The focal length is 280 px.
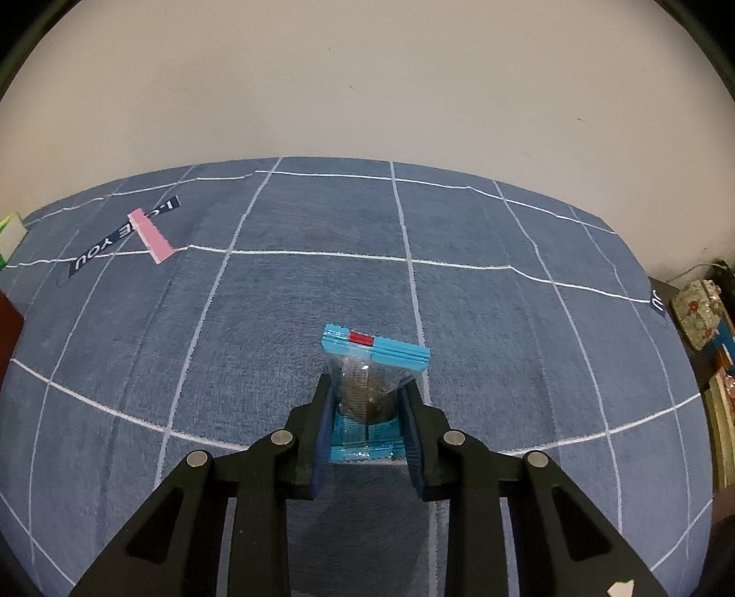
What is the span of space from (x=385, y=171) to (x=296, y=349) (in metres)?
0.218

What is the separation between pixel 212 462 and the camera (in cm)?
6.4

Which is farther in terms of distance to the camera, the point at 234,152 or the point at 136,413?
the point at 234,152

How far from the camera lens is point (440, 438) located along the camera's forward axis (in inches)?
3.00

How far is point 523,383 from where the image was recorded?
5.41 inches

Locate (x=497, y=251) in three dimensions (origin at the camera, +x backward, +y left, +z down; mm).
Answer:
(-207, -106, -49)

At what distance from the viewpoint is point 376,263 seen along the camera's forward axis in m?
0.184

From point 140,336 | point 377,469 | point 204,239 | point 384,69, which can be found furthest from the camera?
point 384,69

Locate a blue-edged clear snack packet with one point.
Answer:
[375,353]

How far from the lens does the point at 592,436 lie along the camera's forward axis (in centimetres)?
11.6

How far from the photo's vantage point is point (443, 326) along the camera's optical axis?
0.515 feet

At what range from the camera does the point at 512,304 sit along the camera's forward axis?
17.3 cm

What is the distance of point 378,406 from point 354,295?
76mm

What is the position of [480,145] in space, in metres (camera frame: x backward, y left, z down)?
(-0.267, -0.132, -0.193)

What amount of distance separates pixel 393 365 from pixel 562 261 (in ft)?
0.692

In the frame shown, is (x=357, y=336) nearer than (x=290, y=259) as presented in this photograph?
Yes

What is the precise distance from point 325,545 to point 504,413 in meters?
0.106

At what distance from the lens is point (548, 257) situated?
0.213 m
